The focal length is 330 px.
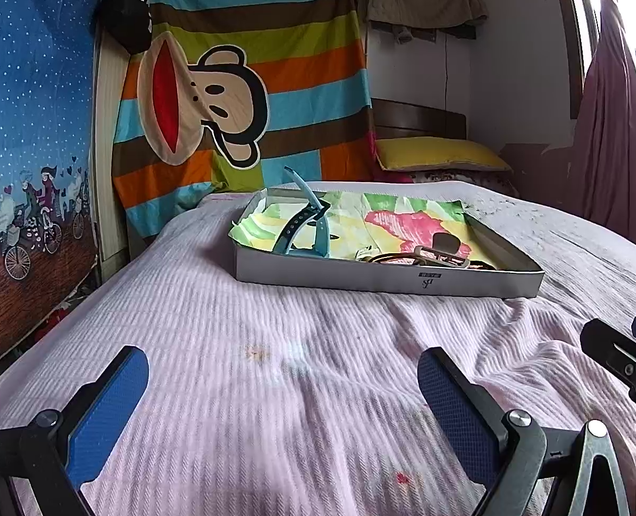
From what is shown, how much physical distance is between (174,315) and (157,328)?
18 mm

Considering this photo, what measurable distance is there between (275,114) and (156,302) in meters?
1.51

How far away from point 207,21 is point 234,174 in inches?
36.34

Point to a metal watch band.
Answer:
(439, 255)

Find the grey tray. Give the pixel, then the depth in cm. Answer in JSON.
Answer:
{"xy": [389, 277], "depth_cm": 29.3}

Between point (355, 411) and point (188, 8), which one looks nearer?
point (355, 411)

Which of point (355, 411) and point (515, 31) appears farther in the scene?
point (515, 31)

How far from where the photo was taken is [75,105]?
30.44 inches

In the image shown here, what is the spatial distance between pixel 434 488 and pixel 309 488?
0.06 metres

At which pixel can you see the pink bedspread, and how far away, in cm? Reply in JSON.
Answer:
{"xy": [236, 322], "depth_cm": 22.0}

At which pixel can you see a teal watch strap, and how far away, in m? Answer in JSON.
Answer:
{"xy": [302, 219], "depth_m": 0.296}

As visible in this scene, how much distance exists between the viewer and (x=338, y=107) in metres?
1.53

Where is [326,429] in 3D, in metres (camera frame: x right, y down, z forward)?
(0.006, 0.085, 0.146)

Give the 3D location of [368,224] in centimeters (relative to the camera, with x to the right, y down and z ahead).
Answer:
(7.7, -5.0, 48.3)

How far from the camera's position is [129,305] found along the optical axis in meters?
0.21

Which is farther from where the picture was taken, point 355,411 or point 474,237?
point 474,237

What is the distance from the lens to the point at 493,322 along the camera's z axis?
10.81 inches

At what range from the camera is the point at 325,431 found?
0.14 m

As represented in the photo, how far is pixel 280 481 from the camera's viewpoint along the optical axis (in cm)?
11.3

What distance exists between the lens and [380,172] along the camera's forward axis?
4.479 ft

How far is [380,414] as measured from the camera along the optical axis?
0.16 m
